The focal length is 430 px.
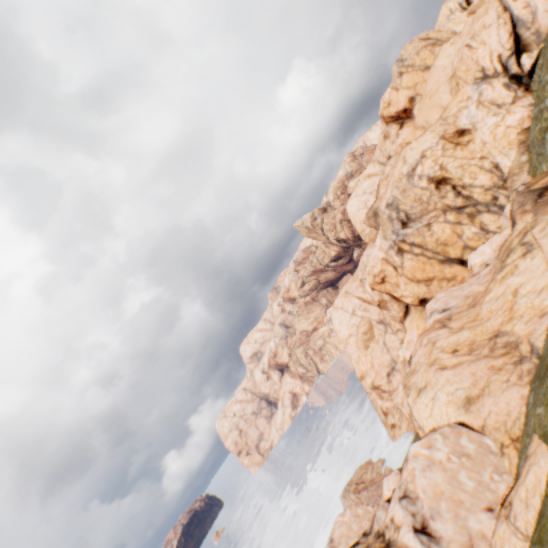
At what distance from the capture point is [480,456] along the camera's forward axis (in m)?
21.2

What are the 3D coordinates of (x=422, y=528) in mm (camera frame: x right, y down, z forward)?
(6673, 10970, 19297)

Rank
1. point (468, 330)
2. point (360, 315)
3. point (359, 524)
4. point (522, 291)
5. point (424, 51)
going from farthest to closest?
1. point (360, 315)
2. point (424, 51)
3. point (359, 524)
4. point (468, 330)
5. point (522, 291)

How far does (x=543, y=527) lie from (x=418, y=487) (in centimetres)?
660

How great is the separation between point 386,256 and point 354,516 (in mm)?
28662

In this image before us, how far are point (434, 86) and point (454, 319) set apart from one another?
37501 millimetres

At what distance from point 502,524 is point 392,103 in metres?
62.6

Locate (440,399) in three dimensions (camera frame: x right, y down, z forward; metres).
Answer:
(10.15, 7.30, 25.39)

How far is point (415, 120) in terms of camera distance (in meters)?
59.7

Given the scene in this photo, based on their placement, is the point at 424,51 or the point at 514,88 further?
the point at 424,51

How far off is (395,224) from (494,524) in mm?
36365

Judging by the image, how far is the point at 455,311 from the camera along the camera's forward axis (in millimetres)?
31863

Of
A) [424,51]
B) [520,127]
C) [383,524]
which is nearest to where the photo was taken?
[383,524]

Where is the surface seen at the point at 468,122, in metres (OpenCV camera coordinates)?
(22.56, -17.40, 45.39)

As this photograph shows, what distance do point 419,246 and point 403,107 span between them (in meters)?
28.2

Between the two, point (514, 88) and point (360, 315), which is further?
point (360, 315)

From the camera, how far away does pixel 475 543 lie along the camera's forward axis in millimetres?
17765

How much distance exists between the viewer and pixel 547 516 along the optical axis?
14857 millimetres

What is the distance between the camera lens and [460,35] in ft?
157

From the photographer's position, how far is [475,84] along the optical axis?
4481 cm

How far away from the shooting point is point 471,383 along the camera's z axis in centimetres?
2425

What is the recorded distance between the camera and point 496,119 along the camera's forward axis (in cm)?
4263

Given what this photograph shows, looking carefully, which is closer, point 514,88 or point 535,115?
point 535,115
